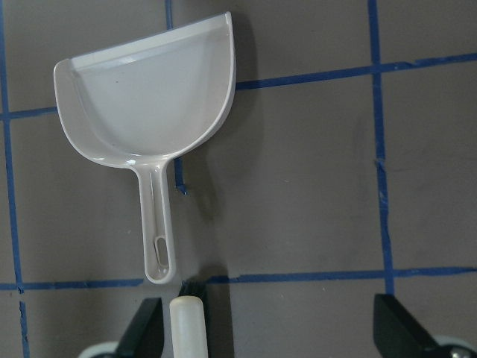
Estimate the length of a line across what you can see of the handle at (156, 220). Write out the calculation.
Actual size ~ 13.9 cm
Opposite edges: (150, 165), (164, 283)
Size in pixels = sqrt((164 - 150)**2 + (283 - 165)**2) = 119 px
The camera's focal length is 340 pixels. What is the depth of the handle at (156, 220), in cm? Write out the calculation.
Depth = focal length * actual size / size in pixels = 340 * 13.9 / 119 = 39.7 cm
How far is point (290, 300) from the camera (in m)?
0.43
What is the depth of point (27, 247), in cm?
48.4
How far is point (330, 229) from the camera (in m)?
0.42
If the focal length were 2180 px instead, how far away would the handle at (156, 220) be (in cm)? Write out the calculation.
Depth = focal length * actual size / size in pixels = 2180 * 13.9 / 119 = 254.6 cm
